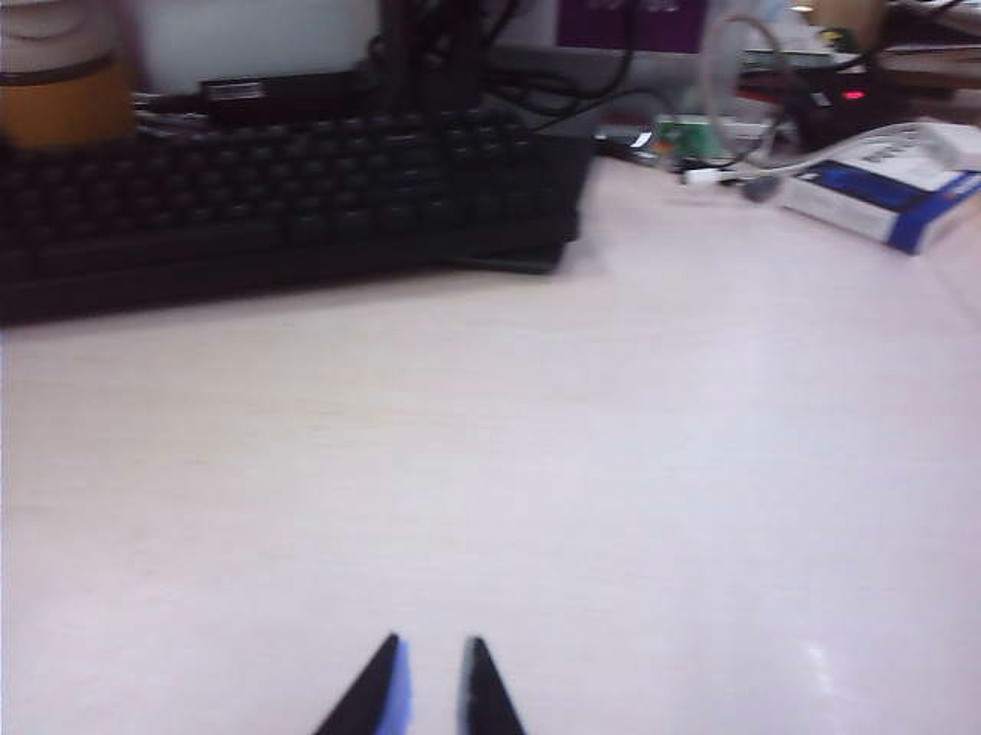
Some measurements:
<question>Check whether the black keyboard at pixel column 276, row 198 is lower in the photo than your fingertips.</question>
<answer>no</answer>
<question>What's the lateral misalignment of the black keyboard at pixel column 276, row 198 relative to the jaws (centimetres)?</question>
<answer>12.1 cm to the left</answer>
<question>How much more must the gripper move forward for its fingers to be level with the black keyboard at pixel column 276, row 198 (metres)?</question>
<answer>approximately 0.322 m</answer>
